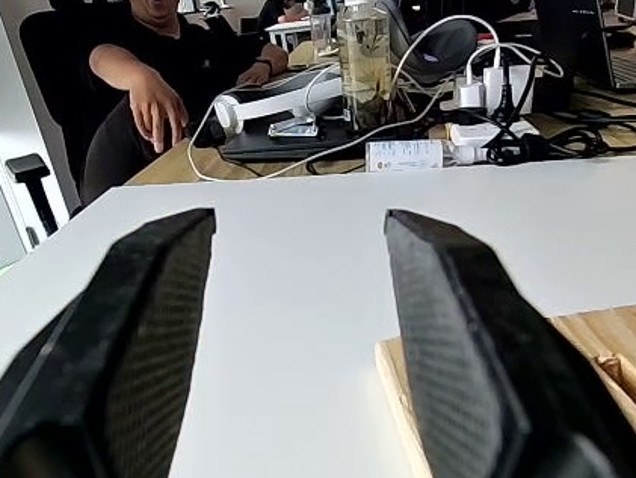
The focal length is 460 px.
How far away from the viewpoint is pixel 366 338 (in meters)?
0.294

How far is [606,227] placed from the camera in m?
0.378

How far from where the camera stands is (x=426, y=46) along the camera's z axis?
0.727 metres

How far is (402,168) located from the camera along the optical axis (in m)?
0.536

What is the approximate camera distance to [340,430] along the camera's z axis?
0.236 metres

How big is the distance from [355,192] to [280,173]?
141mm

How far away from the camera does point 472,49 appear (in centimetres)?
69.0

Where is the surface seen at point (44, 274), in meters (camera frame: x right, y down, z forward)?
(-0.255, 0.033, 0.422)

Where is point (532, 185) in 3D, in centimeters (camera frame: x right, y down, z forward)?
(21.7, -5.5, 46.8)

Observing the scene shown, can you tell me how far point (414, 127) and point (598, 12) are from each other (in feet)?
1.240

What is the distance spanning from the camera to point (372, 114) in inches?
24.68

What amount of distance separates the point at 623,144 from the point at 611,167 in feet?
0.369

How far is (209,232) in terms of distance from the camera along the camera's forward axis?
94 mm

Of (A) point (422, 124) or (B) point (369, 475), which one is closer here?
(B) point (369, 475)

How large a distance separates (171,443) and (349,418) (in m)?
0.181

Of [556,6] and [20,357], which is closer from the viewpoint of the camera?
[20,357]

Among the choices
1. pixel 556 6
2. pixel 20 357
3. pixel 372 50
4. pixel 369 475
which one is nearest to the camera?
pixel 20 357

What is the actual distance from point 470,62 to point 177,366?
650 mm

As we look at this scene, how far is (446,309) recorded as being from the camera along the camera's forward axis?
6.8cm

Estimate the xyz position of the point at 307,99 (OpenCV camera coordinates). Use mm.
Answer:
(-16, -215, 689)

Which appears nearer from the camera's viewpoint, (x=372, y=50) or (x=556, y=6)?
(x=372, y=50)

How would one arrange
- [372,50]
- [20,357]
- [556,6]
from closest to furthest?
[20,357]
[372,50]
[556,6]

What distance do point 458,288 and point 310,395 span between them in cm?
20.8
